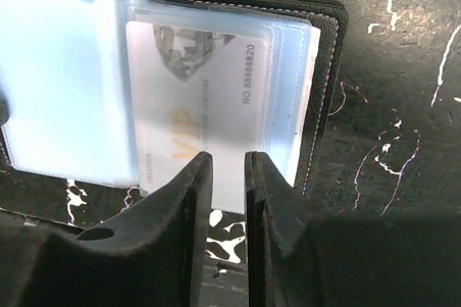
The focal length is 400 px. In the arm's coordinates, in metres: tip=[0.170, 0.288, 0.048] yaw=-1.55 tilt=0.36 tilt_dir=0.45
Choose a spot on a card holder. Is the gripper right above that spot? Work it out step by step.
Card holder: pixel (63, 48)
Going straight down, the gripper lands at: (237, 126)
Gap right in the picture ~ -0.070 m
Gap up in the picture ~ 0.029 m
Picture right, in the arm's axes = (cos(yaw), sin(yaw)) = (cos(-1.55), sin(-1.55)) = (0.021, -1.000)
Picture up, in the arm's axes = (-sin(yaw), cos(yaw)) = (1.000, 0.021)
Move = gap right * picture right + gap up * picture up = -0.070 * (0.021, -1.000) + 0.029 * (1.000, 0.021) = (0.028, 0.071) m
Target = tip + move = (0.170, 0.288) + (0.028, 0.071) = (0.198, 0.359) m
Distance to move = sqrt(0.028**2 + 0.071**2) = 0.076 m
Lined up (within 0.02 m)? 0.076 >= 0.02, so no
